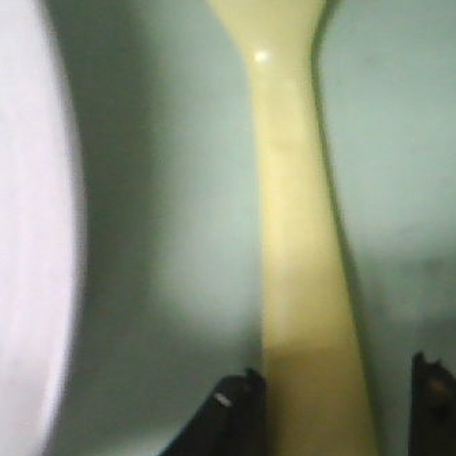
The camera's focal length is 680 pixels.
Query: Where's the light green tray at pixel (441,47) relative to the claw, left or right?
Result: right
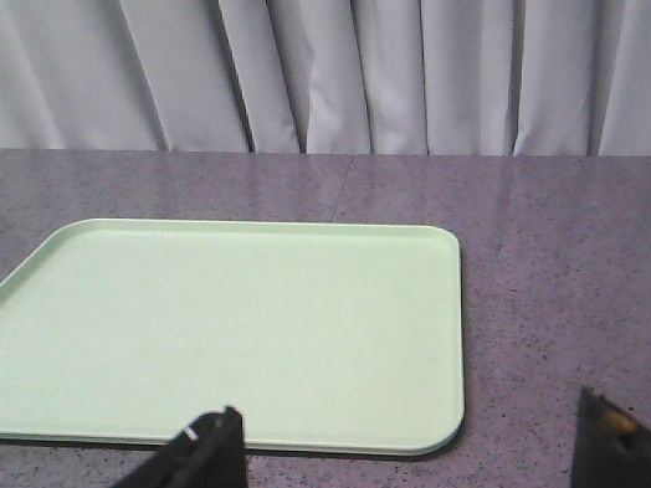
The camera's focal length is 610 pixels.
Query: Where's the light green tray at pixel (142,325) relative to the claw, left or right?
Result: left
